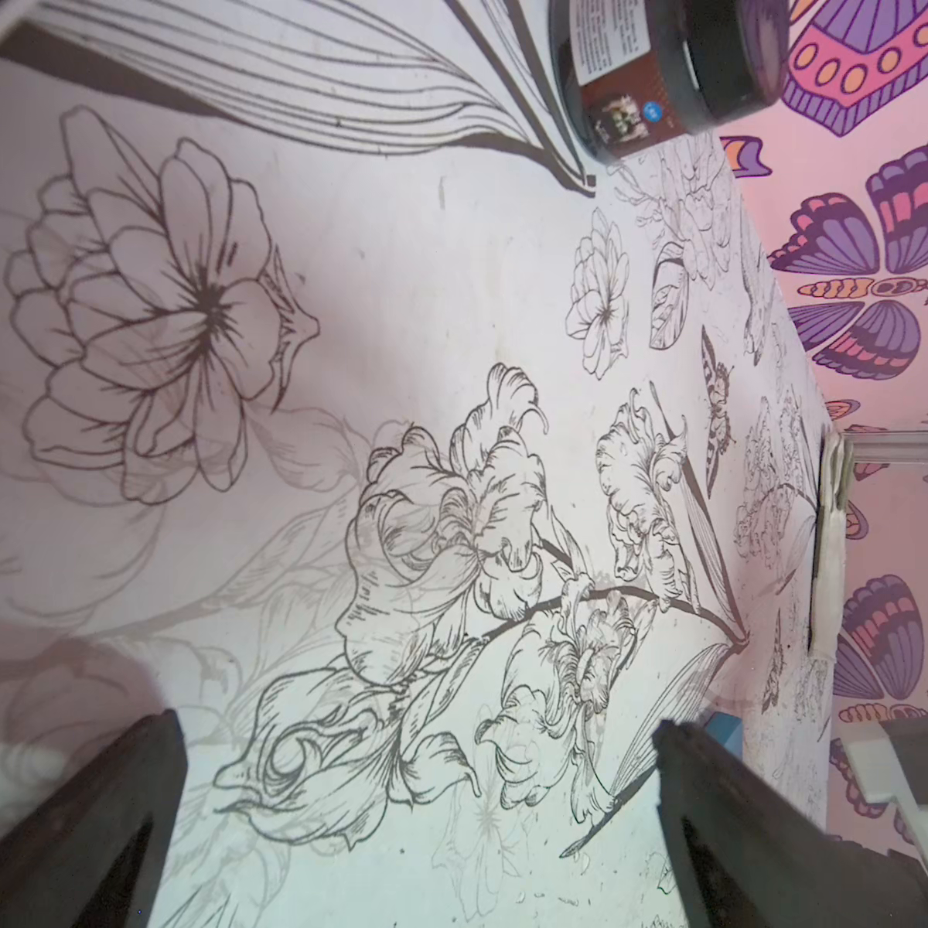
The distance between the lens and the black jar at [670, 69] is 7 in.
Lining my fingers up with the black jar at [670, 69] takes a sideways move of 3 in right.
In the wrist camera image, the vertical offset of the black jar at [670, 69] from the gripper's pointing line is 5 in up.
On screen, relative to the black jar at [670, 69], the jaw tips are lower.
